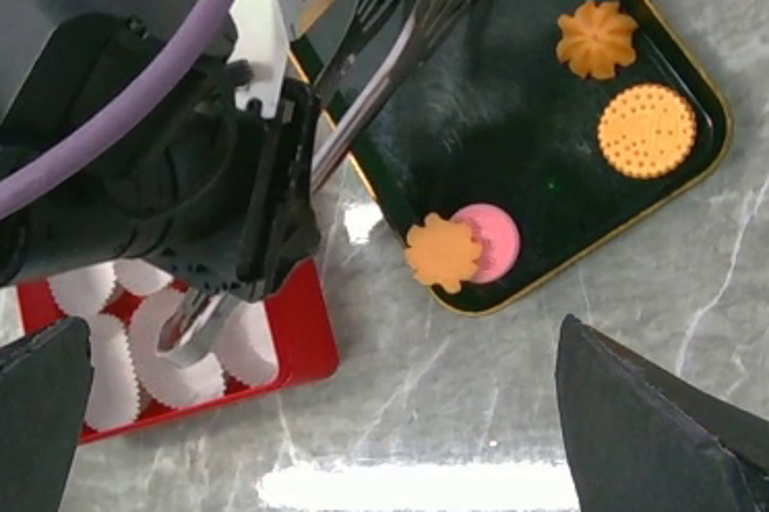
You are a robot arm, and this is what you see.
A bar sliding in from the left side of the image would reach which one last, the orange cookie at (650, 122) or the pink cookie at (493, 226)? the orange cookie
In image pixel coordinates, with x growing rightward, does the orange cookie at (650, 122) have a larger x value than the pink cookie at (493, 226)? yes
